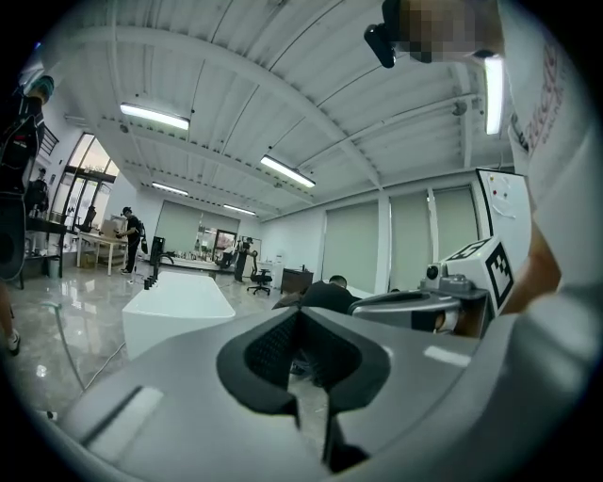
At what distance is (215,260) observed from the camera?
5378 millimetres

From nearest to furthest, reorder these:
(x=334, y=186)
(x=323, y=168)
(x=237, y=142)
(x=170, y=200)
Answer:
(x=237, y=142) < (x=323, y=168) < (x=334, y=186) < (x=170, y=200)

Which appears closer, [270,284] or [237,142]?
[237,142]

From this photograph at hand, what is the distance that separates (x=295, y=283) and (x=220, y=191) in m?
3.551

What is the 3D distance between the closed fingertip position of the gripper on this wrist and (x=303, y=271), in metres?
3.560

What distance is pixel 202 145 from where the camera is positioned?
81.04 inches

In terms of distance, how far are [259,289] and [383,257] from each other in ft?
9.959

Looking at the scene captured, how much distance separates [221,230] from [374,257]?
5.740 metres

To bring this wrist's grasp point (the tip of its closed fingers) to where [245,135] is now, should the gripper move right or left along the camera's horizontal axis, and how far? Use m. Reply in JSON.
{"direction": "left", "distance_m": 0.899}

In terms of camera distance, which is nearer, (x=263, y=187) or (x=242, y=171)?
(x=242, y=171)

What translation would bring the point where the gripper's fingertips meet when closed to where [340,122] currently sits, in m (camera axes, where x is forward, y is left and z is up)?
(1.433, -0.525, 1.649)

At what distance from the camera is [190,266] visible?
4.688 m

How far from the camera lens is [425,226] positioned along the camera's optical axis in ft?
6.862

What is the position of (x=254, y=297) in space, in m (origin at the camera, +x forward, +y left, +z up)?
(3.113, 1.073, -1.322)

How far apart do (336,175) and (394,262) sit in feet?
6.828

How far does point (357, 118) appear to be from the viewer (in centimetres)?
141.7

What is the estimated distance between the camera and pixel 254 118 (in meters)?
1.576

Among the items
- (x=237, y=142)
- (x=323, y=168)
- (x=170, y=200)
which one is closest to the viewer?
(x=237, y=142)

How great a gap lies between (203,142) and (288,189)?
2.094 m

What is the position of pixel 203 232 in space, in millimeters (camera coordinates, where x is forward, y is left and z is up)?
(5151, 3946, 391)

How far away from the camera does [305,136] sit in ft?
6.100

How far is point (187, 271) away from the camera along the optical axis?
431.2cm

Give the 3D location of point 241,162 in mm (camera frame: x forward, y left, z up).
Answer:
(2592, 1219, 1640)

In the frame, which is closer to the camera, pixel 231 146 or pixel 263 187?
pixel 231 146

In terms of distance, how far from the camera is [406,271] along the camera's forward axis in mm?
2240

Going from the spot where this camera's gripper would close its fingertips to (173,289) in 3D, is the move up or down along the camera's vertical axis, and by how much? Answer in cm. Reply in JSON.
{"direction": "down", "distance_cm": 39.9}

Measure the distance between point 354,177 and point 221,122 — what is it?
8.498 feet
